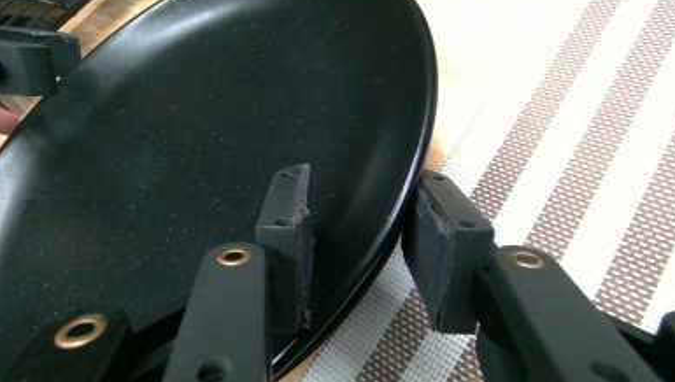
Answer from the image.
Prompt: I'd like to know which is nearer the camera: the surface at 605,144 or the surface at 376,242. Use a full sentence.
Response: The nearer to the camera, of the surface at 605,144 and the surface at 376,242, is the surface at 376,242.

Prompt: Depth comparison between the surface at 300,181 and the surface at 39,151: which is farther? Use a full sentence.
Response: Comparing the surface at 39,151 and the surface at 300,181, the more distant object is the surface at 39,151.

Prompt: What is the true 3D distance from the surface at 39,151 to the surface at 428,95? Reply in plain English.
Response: Straight-line distance, the surface at 39,151 to the surface at 428,95: 20.7 cm.

